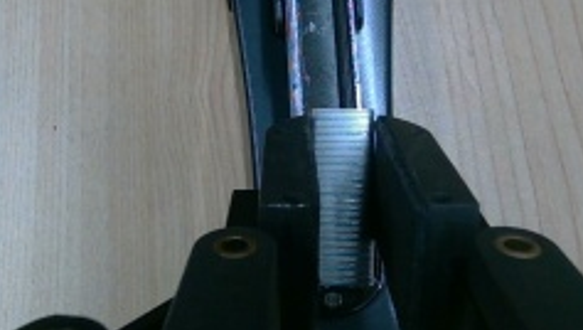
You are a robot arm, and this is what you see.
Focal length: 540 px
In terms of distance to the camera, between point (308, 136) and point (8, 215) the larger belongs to point (8, 215).
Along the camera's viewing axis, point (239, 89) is 17 cm out.
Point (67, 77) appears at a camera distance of 17 cm.
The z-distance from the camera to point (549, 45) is 17 cm.
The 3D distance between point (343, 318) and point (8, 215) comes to 11 cm.
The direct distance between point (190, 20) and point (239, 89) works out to 3 cm.
